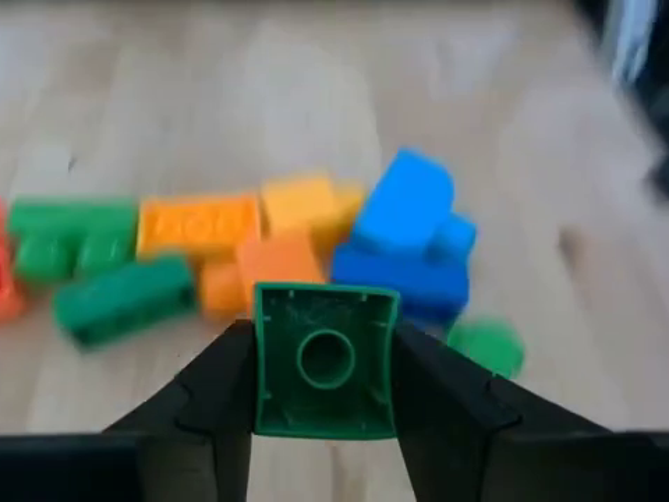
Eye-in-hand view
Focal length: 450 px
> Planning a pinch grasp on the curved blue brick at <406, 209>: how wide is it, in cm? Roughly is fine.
4cm
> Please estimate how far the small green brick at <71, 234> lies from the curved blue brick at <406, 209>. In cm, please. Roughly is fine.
17cm
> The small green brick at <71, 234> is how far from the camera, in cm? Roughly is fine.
23cm
